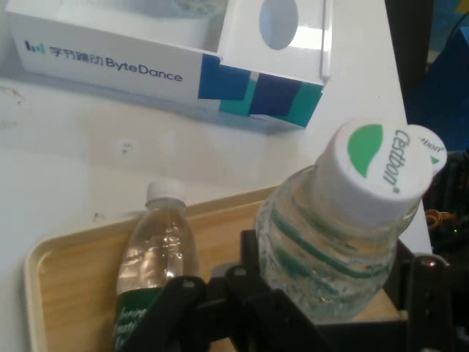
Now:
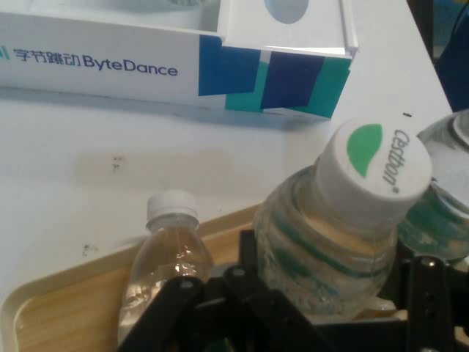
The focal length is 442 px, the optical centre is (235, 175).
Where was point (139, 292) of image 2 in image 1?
[136, 254]
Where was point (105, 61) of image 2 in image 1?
[124, 64]
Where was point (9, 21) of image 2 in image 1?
[48, 25]
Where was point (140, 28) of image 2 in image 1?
[154, 43]
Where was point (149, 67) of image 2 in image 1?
[159, 72]
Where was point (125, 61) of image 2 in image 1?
[140, 65]
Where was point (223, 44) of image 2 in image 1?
[221, 63]
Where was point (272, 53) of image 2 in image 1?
[259, 74]
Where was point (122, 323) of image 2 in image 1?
[121, 276]
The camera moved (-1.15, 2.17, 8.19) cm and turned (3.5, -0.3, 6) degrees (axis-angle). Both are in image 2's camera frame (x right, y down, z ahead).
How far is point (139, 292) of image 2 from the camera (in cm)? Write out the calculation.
In image 1: (136, 254)
Lens distortion: small
With the camera's turn undone = (136, 254) rotated by (-3.5, 0.3, -6) degrees = (147, 292)
Parallax in x = 147 - 139 = 8 px, too small to triangulate
Depth by eye: about 25.4 cm
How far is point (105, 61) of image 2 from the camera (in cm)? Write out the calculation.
In image 1: (124, 64)
Lens distortion: small
With the camera's turn undone = (124, 64) rotated by (-3.5, 0.3, -6) degrees = (118, 104)
Parallax in y = 104 - 61 = 43 px
Pixels from centre = 104 - 175 = -71 px
Depth = (focal length * move down - pixels from centre * move ahead) / parallax = (442 * 2.17 - (-71) * 8.19) / 43 = (959.14 - (-581.49)) / 43 = 1540.63 / 43 = 35.8 cm
